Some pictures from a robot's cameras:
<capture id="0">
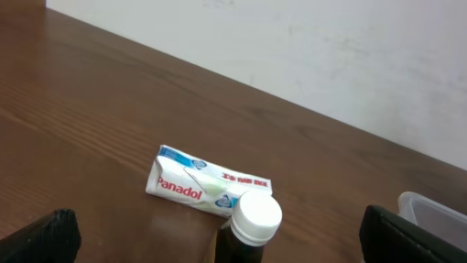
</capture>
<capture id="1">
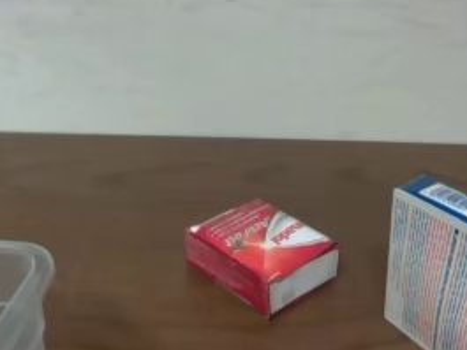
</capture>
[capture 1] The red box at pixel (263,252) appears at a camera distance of 37.3cm.
